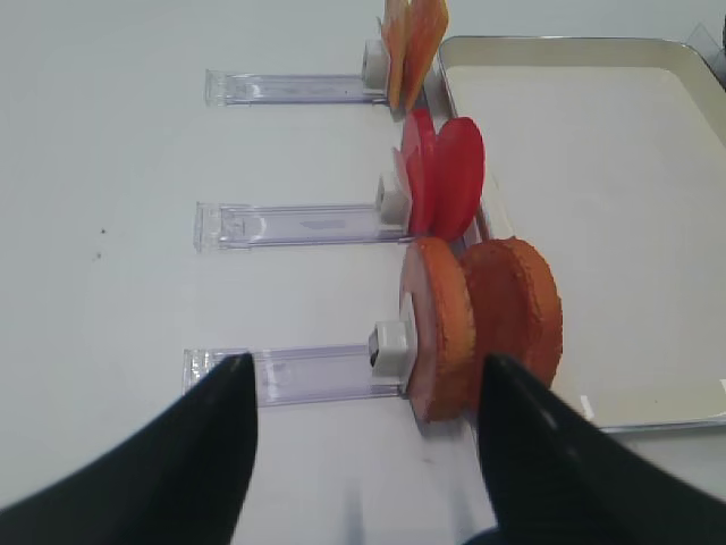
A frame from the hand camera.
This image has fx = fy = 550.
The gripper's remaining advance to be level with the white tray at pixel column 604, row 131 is 381 millimeters.
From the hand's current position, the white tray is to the right.
